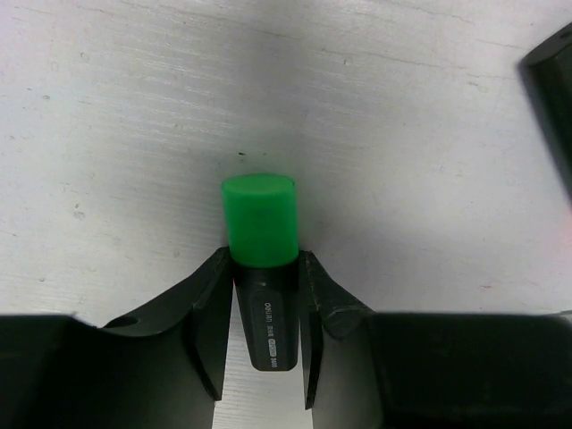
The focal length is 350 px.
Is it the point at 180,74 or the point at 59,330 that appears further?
the point at 180,74

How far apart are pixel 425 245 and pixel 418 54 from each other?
7.7 centimetres

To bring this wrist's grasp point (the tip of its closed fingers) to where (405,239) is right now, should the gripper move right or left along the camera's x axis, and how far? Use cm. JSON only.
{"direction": "right", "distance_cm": 5.8}

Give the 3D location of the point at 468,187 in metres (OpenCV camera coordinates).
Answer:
(0.073, -0.012, 0.134)

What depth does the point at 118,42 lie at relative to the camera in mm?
106

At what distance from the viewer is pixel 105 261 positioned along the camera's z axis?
0.497 feet

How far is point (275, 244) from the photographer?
0.416 feet

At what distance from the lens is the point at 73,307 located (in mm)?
166

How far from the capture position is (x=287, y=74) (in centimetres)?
11.2

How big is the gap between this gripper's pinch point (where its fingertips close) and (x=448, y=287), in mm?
86

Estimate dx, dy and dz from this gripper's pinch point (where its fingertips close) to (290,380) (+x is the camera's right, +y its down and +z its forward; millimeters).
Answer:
(11, 76, 49)

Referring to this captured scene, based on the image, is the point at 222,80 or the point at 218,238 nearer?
the point at 222,80

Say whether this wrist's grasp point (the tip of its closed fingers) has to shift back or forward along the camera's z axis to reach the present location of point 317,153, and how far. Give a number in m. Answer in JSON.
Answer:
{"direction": "back", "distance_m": 0.023}

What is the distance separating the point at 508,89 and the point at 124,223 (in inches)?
5.84

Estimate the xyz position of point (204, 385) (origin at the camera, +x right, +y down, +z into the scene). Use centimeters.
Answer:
(-1.7, 3.9, 8.0)

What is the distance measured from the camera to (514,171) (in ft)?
0.430

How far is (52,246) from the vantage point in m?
0.147

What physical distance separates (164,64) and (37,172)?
65mm

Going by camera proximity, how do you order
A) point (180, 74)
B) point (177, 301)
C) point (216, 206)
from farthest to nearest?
point (216, 206) → point (180, 74) → point (177, 301)

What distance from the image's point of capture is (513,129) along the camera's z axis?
12.2 cm

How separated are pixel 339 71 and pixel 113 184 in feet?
0.299

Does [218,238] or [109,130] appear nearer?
[109,130]

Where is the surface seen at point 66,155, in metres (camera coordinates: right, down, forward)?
(-0.077, -0.023, 0.125)

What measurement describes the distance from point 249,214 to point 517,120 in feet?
0.324

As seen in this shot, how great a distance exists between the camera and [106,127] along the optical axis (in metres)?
0.120

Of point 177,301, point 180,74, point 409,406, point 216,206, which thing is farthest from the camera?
point 216,206

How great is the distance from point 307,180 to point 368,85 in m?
0.039
